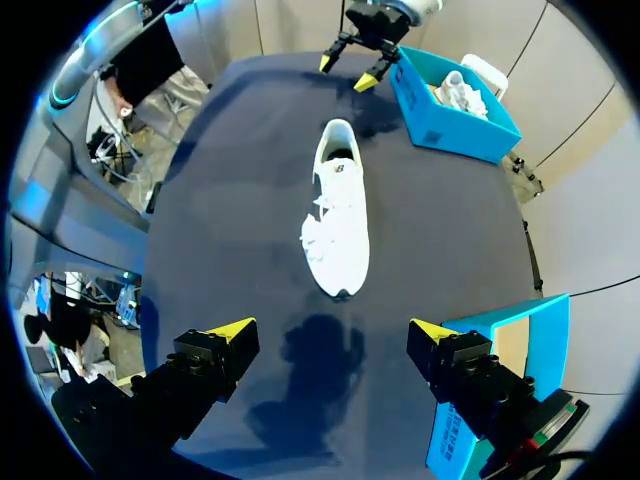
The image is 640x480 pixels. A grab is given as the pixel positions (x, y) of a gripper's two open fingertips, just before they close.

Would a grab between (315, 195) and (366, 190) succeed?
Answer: Yes

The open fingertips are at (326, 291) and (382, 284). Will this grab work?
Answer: No

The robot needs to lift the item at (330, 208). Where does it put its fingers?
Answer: [[311, 205], [368, 204]]

